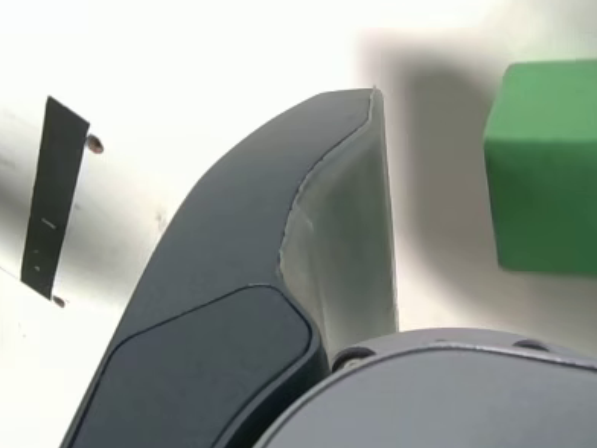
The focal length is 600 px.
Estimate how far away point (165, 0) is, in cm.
19.1
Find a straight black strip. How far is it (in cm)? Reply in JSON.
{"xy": [64, 127], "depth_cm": 24.2}
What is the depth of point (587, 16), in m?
0.150
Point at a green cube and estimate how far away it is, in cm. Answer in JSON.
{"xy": [579, 130], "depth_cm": 12.7}
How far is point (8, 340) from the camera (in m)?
0.378
